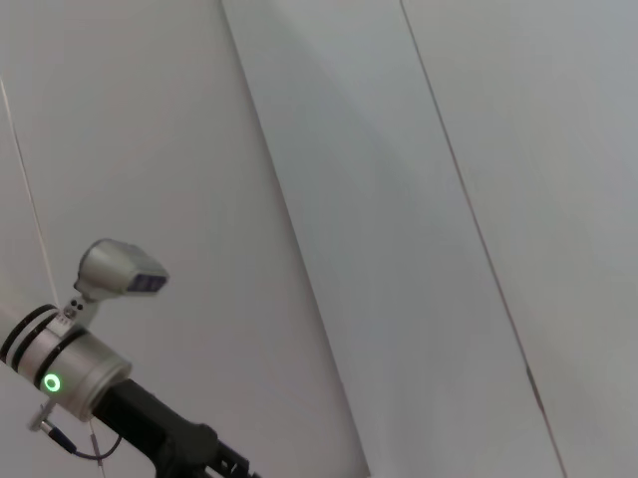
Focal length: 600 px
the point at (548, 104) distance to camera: 0.60 m
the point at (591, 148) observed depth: 0.58 m
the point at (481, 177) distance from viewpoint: 0.67 m
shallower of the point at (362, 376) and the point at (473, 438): the point at (473, 438)
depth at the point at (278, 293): 0.91 m
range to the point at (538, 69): 0.61 m
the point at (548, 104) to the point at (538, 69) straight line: 0.04 m
